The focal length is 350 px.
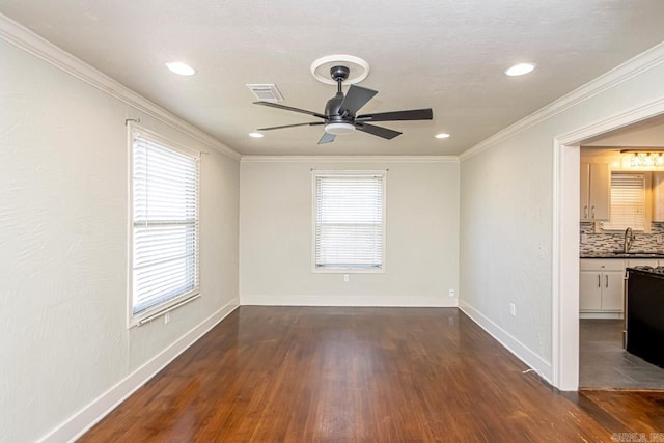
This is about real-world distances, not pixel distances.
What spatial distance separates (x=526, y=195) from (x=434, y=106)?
142 cm

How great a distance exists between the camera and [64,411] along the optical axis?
230 cm

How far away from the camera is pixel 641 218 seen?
5480 millimetres

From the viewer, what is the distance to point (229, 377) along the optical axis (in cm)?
329

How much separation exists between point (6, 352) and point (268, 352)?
238 cm

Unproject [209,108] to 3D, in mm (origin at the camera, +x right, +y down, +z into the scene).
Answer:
(-1171, -1077, 3369)

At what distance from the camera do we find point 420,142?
4848mm

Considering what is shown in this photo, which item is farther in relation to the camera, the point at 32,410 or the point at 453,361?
the point at 453,361

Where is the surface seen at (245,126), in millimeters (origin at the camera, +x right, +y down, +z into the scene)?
(-977, -1077, 3990)

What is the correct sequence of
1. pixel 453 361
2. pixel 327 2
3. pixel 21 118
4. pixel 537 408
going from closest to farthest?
1. pixel 327 2
2. pixel 21 118
3. pixel 537 408
4. pixel 453 361

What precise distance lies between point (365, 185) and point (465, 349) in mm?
3041

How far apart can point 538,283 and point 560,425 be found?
4.24 ft

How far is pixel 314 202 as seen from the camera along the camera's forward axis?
238 inches

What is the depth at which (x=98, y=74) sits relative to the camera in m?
2.53

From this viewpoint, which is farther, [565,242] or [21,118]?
[565,242]

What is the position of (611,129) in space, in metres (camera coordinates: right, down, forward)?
(2.02, -0.67, 2.55)

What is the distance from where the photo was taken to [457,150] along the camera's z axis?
215 inches

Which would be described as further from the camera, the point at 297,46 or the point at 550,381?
the point at 550,381

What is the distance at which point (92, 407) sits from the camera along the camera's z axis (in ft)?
8.33

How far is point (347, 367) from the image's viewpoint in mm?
3504

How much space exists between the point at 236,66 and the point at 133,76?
0.83 metres

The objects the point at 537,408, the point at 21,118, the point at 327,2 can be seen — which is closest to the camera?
the point at 327,2

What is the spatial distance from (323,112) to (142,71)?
5.03 feet
